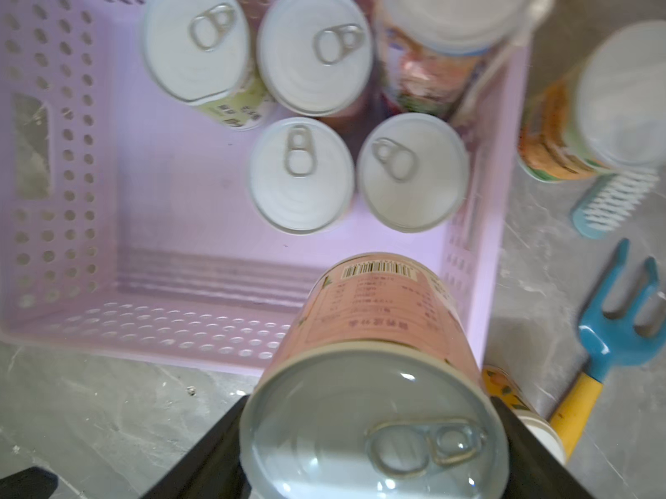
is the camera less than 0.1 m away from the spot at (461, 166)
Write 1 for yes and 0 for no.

0

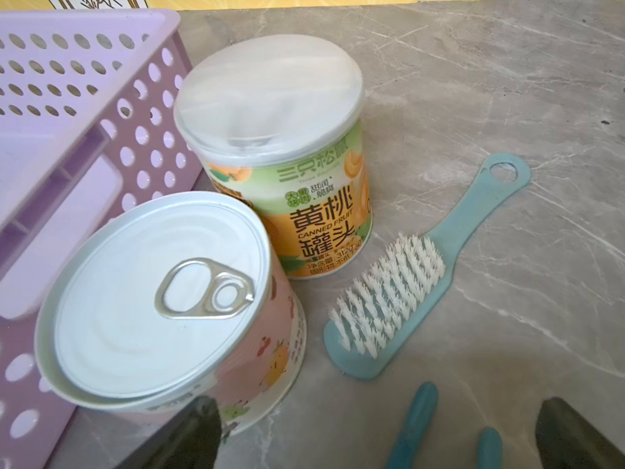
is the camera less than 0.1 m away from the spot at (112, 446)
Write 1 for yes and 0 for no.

0

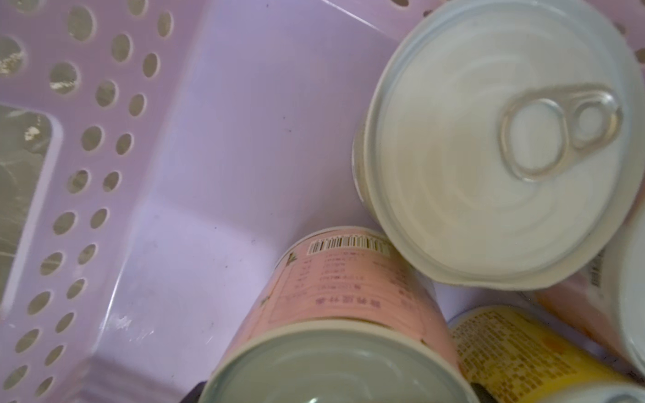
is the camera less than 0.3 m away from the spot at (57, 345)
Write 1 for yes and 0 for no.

1

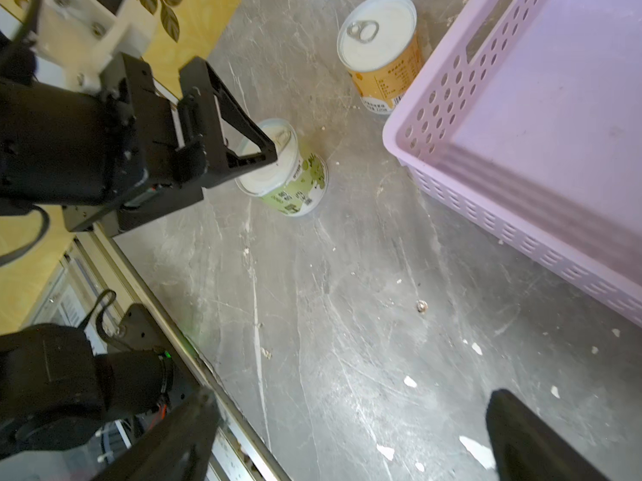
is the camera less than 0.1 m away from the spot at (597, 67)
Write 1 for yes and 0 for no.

0

